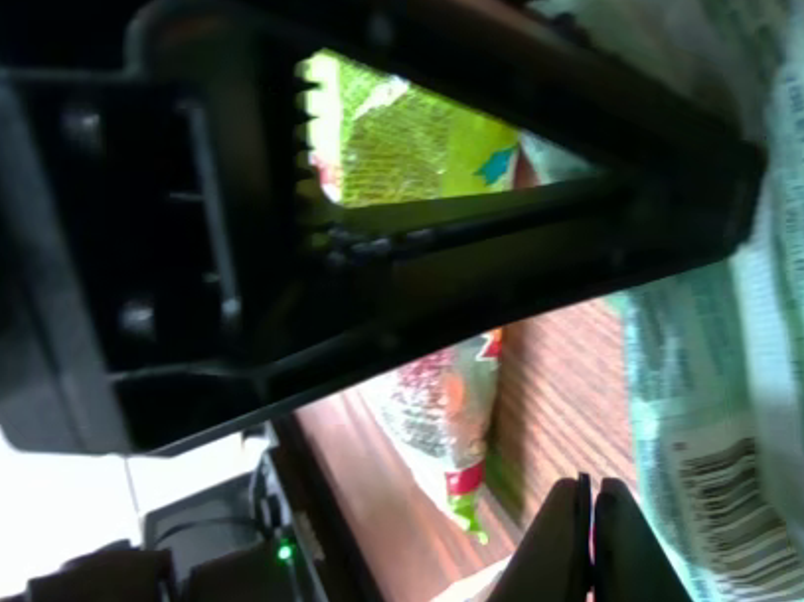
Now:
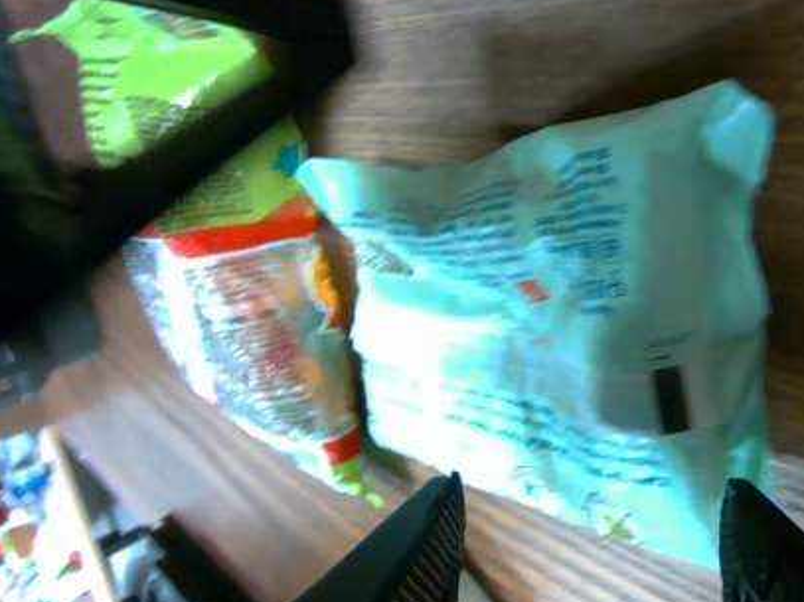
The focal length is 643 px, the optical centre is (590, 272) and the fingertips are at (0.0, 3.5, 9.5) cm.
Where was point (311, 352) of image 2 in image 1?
[458, 377]
